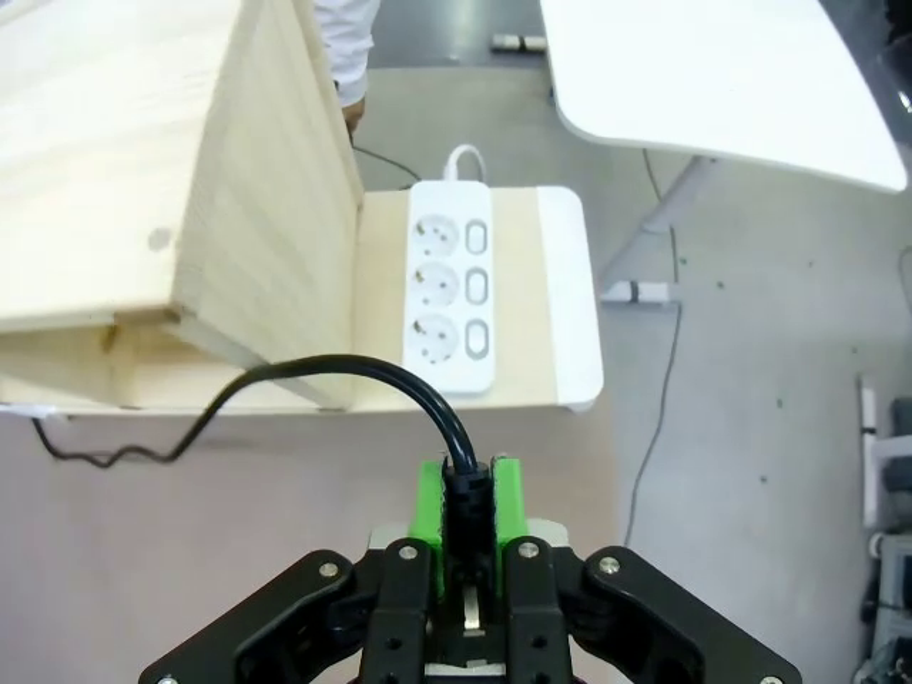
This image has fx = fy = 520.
Side to side, the width of the white power strip near (x=448, y=331) is about 67mm.
The distance from the camera to the white power strip near (x=448, y=331) comes out to 388mm.
